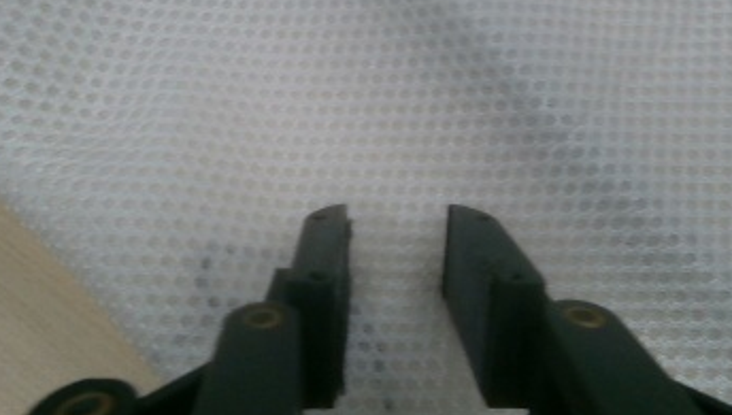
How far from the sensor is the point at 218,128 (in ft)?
0.342

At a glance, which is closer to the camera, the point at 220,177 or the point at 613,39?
the point at 220,177

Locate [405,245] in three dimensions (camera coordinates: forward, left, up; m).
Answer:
(0.106, -0.009, -0.009)

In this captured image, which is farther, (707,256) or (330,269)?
(707,256)

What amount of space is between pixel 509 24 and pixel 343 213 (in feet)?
0.257

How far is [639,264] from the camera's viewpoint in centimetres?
11.4

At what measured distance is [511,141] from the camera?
0.126 meters

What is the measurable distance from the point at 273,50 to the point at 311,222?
50mm

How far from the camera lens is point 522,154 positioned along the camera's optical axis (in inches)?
4.92

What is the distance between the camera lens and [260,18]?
0.118 m

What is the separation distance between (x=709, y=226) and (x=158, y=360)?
134mm

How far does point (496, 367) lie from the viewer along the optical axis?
7.5 centimetres

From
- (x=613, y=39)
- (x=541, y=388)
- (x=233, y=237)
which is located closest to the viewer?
(x=541, y=388)

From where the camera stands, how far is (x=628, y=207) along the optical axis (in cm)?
12.0

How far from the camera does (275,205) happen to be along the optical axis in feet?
0.331

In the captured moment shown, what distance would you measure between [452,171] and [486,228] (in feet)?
0.107

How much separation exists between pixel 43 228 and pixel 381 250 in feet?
0.239

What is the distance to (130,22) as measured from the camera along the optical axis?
0.112 meters

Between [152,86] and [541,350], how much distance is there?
0.325 ft

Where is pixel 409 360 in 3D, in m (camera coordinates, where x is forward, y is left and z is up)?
(0.097, -0.009, -0.032)

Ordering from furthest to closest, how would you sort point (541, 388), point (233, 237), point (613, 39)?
point (613, 39) > point (233, 237) > point (541, 388)

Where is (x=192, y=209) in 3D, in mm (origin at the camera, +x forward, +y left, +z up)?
(96, 36, 0)
